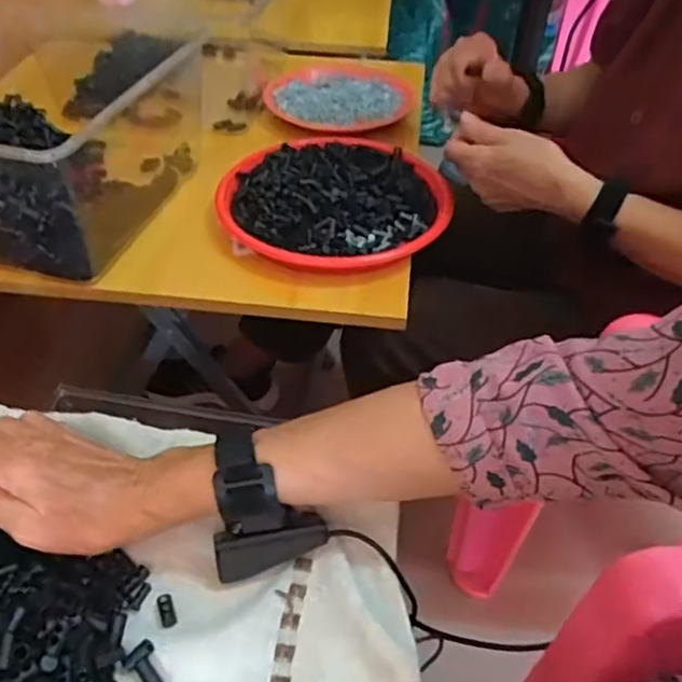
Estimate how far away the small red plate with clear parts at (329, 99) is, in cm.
88.2
